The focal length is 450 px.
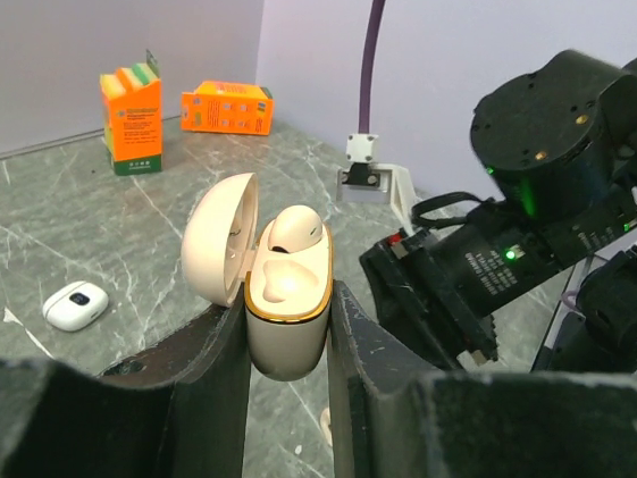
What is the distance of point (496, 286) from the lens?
0.267m

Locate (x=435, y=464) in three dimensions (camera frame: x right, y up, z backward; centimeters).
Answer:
(0.9, -1.6, -3.2)

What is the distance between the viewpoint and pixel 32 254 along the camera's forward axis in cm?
48.1

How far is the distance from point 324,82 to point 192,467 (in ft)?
2.849

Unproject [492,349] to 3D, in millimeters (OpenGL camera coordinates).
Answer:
(102, -65, -262)

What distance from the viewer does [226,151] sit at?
75.9cm

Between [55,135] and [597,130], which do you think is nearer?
[597,130]

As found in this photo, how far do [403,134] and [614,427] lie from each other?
2.674 feet

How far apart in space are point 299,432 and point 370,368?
0.331 meters

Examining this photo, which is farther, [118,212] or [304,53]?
[304,53]

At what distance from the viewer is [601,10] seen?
57.5 cm

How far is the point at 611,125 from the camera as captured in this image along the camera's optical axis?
208mm

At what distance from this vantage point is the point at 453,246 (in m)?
0.280

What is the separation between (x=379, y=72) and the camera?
78.9 cm

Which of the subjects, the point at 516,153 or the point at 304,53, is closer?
the point at 516,153

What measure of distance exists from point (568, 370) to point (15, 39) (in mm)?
794

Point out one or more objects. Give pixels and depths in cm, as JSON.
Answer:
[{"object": "charging case", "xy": [287, 330], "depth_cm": 10.8}, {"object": "seated earbud", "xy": [294, 229], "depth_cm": 13.0}, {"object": "lid", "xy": [217, 244], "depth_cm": 10.5}]

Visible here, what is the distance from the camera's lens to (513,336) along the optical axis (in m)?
0.522
